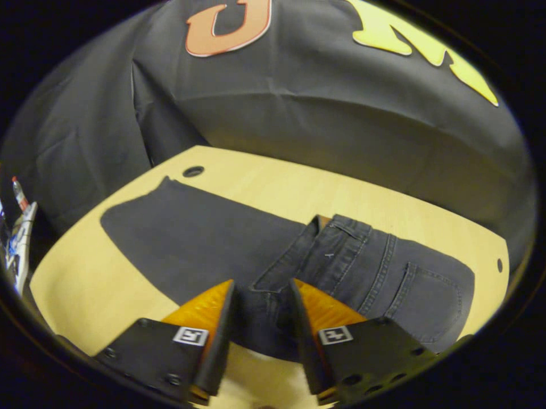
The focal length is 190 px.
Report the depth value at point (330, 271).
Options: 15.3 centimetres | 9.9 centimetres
15.3 centimetres

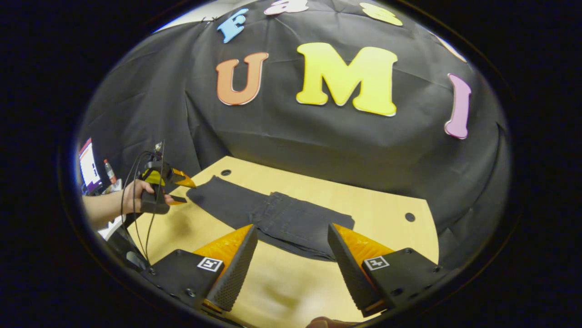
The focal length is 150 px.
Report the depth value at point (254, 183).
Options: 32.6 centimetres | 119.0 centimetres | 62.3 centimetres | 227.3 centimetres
62.3 centimetres

